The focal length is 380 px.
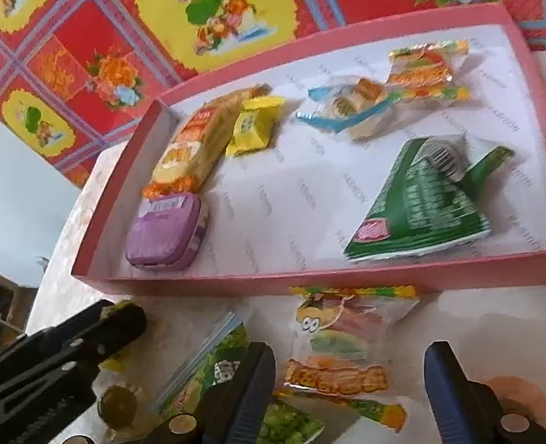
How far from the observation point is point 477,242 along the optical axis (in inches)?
5.47

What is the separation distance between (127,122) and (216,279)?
10.80 inches

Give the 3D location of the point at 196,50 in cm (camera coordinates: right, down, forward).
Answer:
(-6.5, -13.3, 27.2)

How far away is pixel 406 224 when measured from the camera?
129mm

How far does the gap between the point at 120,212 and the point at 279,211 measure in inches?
5.59

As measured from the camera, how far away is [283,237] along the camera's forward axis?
0.193m

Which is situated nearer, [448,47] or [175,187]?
[448,47]

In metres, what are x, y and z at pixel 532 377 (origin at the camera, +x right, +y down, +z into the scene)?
(0.089, 0.055, 0.102)

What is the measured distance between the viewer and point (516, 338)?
113 millimetres

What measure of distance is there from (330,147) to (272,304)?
94 mm

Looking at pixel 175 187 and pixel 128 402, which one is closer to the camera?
pixel 128 402

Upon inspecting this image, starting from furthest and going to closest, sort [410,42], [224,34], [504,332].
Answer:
1. [224,34]
2. [410,42]
3. [504,332]

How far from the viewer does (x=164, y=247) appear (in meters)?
0.214

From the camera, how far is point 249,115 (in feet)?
0.779

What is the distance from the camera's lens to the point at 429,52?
0.185m

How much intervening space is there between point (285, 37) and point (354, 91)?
92mm

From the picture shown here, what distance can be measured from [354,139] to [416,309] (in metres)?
0.106

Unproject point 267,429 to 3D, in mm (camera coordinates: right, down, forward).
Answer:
(-5, 75, 124)

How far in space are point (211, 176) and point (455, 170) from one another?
167mm

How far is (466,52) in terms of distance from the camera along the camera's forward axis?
0.180m

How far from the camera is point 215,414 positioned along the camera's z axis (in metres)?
0.080

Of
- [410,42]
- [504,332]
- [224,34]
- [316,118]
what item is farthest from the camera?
[224,34]
